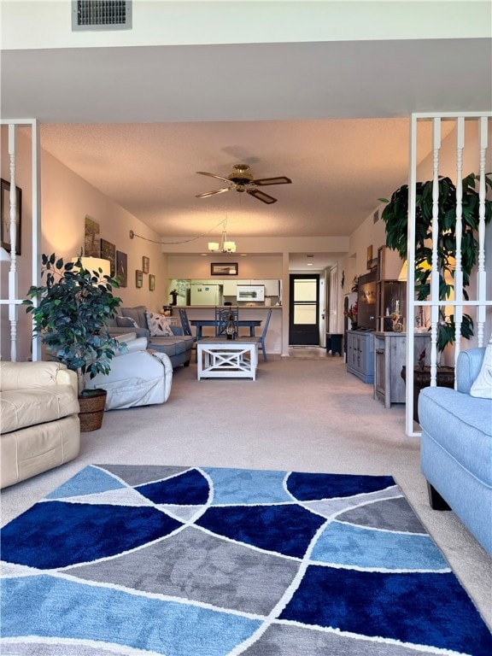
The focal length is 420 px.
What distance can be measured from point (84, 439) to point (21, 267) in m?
2.18

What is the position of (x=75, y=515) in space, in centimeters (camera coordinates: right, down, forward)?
(-70, 77, 170)

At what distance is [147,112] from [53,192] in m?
2.28

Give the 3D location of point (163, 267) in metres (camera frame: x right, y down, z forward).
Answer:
(-1.93, -1.41, 9.76)

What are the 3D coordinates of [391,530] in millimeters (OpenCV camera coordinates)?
(560, 776, 1601)

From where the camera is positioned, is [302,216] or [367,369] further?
[302,216]

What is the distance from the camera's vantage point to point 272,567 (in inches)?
53.3

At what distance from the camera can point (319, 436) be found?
292 cm

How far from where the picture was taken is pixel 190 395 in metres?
4.49

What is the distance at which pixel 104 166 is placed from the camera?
5.09m

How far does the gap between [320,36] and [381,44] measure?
33 cm

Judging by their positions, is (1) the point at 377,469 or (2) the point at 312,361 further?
(2) the point at 312,361

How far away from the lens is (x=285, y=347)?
369 inches

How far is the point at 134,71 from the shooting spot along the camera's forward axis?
2514 mm

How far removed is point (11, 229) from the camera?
3.13 metres

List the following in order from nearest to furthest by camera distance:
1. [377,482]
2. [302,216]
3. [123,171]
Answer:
[377,482]
[123,171]
[302,216]

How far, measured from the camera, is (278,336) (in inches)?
392

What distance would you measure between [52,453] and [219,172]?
4244 mm

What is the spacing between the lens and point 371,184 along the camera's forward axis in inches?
227

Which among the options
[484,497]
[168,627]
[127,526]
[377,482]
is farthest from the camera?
[377,482]

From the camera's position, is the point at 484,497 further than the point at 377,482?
No

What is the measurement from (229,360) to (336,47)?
409cm

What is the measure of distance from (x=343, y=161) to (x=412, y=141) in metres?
1.97
